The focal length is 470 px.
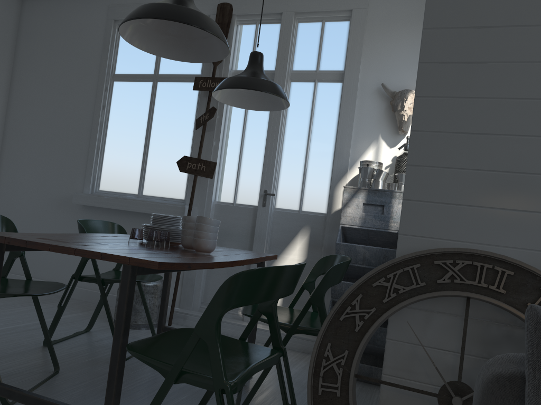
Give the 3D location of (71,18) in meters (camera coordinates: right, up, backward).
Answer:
(-2.45, 2.37, -5.77)

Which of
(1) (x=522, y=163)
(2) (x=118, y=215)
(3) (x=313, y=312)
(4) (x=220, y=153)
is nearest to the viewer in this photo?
(1) (x=522, y=163)

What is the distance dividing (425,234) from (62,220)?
4.81 metres

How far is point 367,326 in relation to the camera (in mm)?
1902

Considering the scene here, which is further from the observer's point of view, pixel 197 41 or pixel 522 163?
pixel 197 41

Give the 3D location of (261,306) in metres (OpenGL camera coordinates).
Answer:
(-0.04, -0.45, -2.20)

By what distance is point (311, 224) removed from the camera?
459 centimetres

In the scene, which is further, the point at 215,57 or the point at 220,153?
the point at 220,153

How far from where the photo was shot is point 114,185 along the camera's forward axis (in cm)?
545

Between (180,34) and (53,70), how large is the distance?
3.59 meters

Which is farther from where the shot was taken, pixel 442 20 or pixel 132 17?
pixel 132 17

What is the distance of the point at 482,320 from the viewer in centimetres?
185

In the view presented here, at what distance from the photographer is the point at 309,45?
15.6 feet

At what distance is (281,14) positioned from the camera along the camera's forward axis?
4.82m

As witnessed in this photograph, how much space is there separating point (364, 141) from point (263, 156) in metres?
1.05

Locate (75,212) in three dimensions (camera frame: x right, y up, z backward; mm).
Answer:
(-2303, -15, -5541)

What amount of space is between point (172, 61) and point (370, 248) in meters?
3.20

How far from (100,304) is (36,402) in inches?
82.2

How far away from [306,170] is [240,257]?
2089 millimetres

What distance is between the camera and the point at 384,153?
4.35m

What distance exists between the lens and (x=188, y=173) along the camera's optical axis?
4799 millimetres

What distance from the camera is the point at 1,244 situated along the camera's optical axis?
2.25m

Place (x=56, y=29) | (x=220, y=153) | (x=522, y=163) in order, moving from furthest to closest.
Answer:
(x=56, y=29) > (x=220, y=153) > (x=522, y=163)
